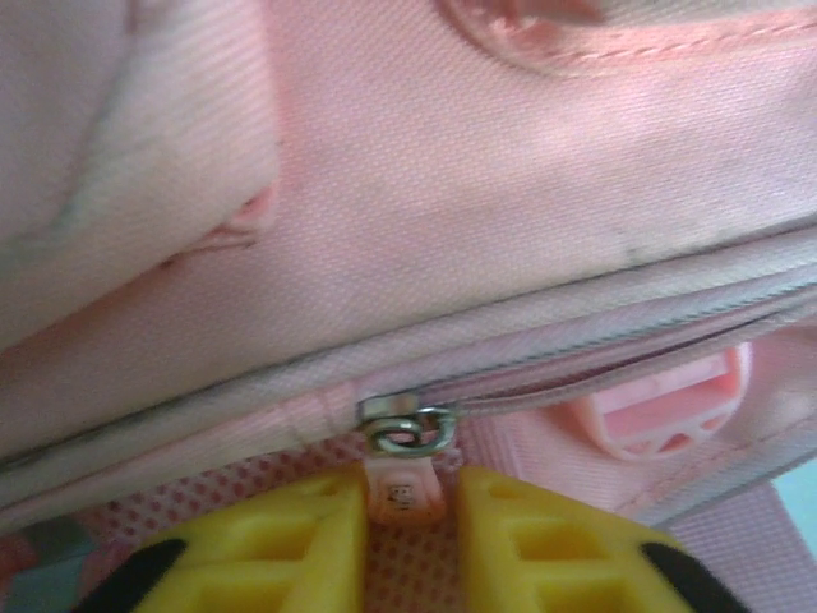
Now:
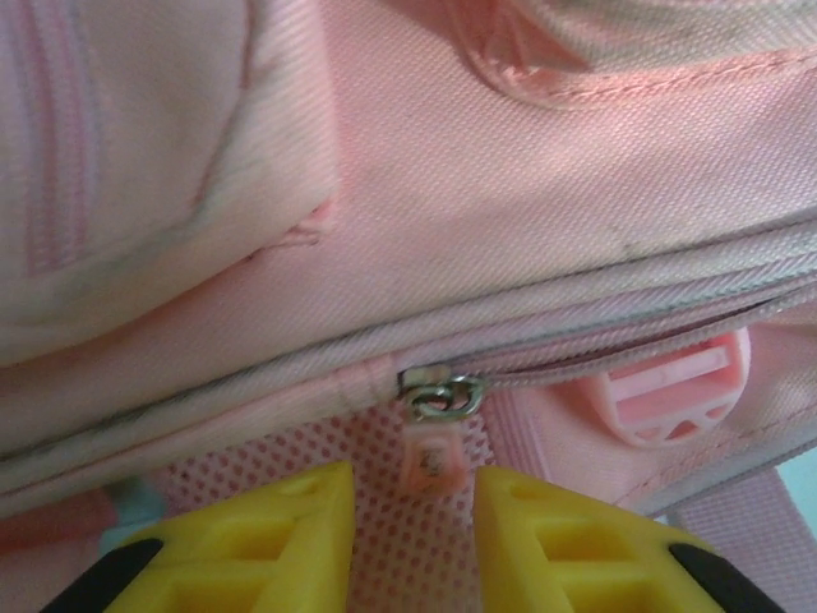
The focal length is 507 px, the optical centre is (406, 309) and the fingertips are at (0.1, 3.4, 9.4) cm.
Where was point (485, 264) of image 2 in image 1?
[465, 274]
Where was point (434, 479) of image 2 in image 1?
[405, 513]
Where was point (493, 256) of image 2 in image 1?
[474, 264]
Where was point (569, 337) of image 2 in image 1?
[560, 358]
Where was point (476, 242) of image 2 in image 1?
[455, 245]
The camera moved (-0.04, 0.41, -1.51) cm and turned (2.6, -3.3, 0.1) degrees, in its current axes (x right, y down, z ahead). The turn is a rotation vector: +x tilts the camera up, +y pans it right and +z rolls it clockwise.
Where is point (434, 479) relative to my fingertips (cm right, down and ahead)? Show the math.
Same point in image 1: (405, 513)
Lens distortion: small
Without the rotation = (405, 513) rotated by (-2.6, 3.3, -0.1) degrees = (435, 541)
Parallax in y = 541 - 479 = 62 px
Pixels from centre = 541 - 309 = 232 px
Depth = (focal length × move down - pixels from centre × move ahead) / parallax = (507 × 0.41 - 232 × (-1.51)) / 62 = (207.87 - (-350.32)) / 62 = 558.19 / 62 = 9.0 cm
Right of the camera = (x - centre x) × depth / focal length = (434 - 406) × 9.0 / 507 = 0.5 cm
Down from the camera = (y - centre y) × depth / focal length = (479 - 309) × 9.0 / 507 = 3.0 cm
From the fingertips = (right, down, depth) - fingertips = (0.5, 3.0, 9.0) - (0.1, 3.4, 9.4) = (0.4, -0.4, -0.4) cm
Between the fingers? yes
